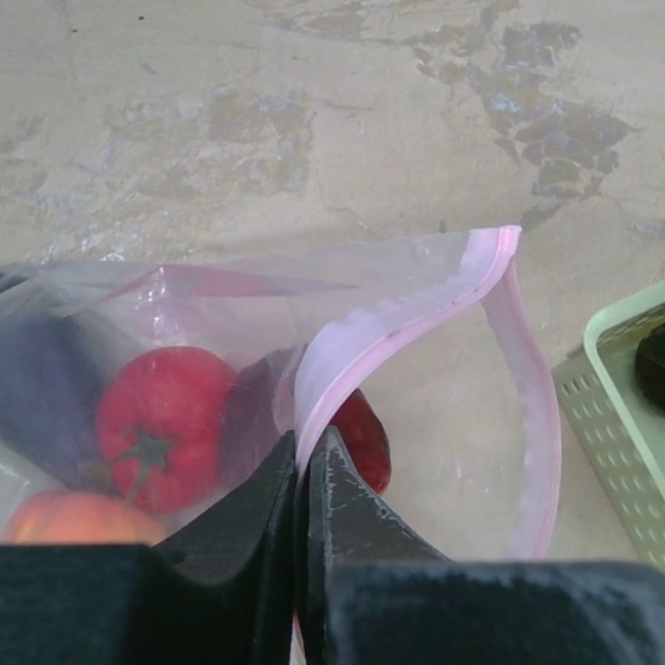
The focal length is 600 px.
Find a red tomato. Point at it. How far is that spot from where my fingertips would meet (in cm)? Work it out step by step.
Where the fingertips would meet: pixel (312, 435), depth: about 14.8 cm
Red tomato: pixel (161, 416), depth: about 28.2 cm
Ahead = object depth - fingertip depth = 28.2 - 14.8 = 13.4 cm
Right of the fingertips: about -7.9 cm
Down from the fingertips: about 1.3 cm
Distance = sqrt(ahead^2 + right^2 + down^2) = sqrt(13.4^2 + (-7.9)^2 + 1.3^2) = 15.6 cm
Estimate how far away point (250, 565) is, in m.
0.069
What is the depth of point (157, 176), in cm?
40.3
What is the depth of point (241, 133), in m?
0.413
